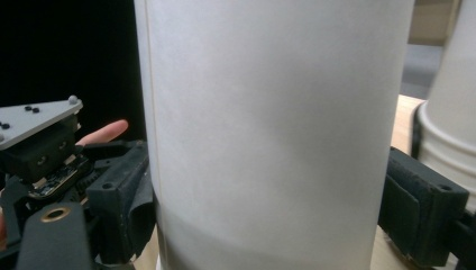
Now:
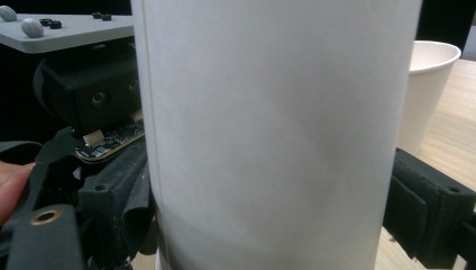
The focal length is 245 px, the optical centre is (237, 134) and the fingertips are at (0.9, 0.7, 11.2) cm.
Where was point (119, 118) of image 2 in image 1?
[55, 166]
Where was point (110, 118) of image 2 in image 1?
[49, 168]
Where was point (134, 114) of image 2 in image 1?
[65, 160]
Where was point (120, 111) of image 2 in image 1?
[55, 162]
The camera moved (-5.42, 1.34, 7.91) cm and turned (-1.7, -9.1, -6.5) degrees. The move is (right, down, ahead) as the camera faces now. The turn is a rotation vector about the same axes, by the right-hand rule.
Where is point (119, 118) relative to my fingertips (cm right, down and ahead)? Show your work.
Same point in image 1: (55, 166)
Lens distortion: small
Without the rotation = (55, 166) rotated by (1.7, 9.1, 6.5) degrees = (108, 139)
Parallax in y = 139 − 118 = 21 px
Pixels from centre = 139 − 134 = 5 px
Depth = (focal length × move down − pixels from centre × move ahead) ÷ parallax = (245 × 1.34 − 5 × 7.91) ÷ 21 = (328.3 − 39.55) ÷ 21 = 288.75 ÷ 21 = 13.8 cm
Right of the camera = (x − centre x) × depth ÷ focal length = (119 − 237) × 13.8 ÷ 245 = -6.6 cm
Down from the camera = (y − centre y) × depth ÷ focal length = (118 − 134) × 13.8 ÷ 245 = -0.9 cm
From the fingertips = (right, down, depth) − fingertips = (-6.6, -0.9, 13.8) − (0.9, 0.7, 11.2) = (-7.5, -1.6, 2.6) cm
Between the fingers? no
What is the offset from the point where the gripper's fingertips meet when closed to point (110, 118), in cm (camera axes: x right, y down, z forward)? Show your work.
Same point in image 1: (49, 168)
Lens distortion: small
Without the rotation = (49, 168) rotated by (1.7, 9.1, 6.5) degrees = (103, 140)
Parallax in y = 140 − 118 = 22 px
Pixels from centre = 140 − 134 = 6 px
Depth = (focal length × move down − pixels from centre × move ahead) ÷ parallax = (245 × 1.34 − 6 × 7.91) ÷ 22 = (328.3 − 47.46) ÷ 22 = 280.84 ÷ 22 = 12.8 cm
Right of the camera = (x − centre x) × depth ÷ focal length = (110 − 237) × 12.8 ÷ 245 = -6.6 cm
Down from the camera = (y − centre y) × depth ÷ focal length = (118 − 134) × 12.8 ÷ 245 = -0.8 cm
From the fingertips = (right, down, depth) − fingertips = (-6.6, -0.8, 12.8) − (0.9, 0.7, 11.2) = (-7.5, -1.5, 1.6) cm
Between the fingers? no
